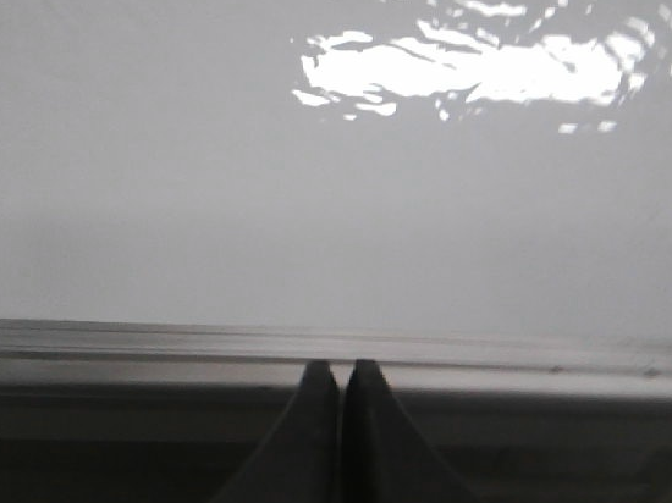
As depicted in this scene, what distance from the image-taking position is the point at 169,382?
0.175 m

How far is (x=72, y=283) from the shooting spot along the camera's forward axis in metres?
0.185

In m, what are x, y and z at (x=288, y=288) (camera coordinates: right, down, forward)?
(-0.015, 0.012, 0.192)

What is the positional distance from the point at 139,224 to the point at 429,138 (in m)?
0.099

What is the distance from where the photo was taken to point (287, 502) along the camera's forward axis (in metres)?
0.070

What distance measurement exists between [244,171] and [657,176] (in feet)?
0.467

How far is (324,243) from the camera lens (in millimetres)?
195

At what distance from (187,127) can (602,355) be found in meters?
0.155

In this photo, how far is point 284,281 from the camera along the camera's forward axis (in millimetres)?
192

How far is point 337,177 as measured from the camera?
19.8 cm

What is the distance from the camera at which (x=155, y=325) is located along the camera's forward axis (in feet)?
0.609

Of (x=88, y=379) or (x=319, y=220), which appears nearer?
(x=88, y=379)

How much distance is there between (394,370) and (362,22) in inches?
4.66

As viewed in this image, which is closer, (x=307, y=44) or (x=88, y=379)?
(x=88, y=379)

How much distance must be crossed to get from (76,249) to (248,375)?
0.216 ft

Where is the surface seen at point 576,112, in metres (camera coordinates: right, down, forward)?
(0.084, -0.049, 0.210)

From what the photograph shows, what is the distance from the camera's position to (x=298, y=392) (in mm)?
98

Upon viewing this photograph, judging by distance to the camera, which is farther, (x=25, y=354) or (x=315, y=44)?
(x=315, y=44)

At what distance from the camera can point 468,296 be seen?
0.648ft

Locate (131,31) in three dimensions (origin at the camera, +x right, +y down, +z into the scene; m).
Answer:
(-0.067, -0.073, 0.198)

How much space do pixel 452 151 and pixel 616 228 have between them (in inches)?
2.43
